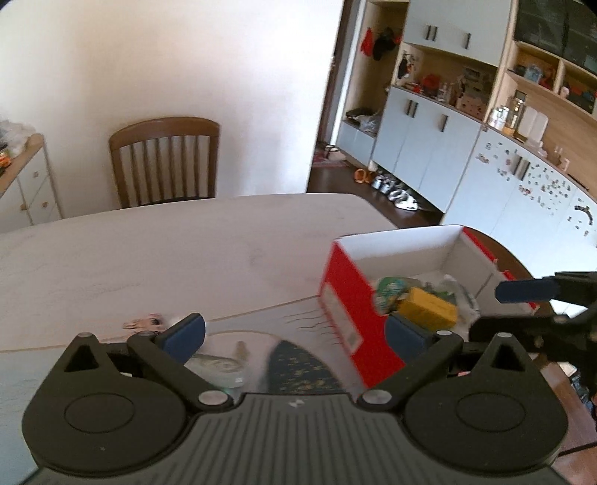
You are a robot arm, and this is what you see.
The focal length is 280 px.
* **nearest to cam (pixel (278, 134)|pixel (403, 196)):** pixel (278, 134)
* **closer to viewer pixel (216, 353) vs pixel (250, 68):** pixel (216, 353)
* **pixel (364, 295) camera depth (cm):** 30
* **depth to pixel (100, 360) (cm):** 7
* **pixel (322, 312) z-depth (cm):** 39
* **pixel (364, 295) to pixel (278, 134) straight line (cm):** 113
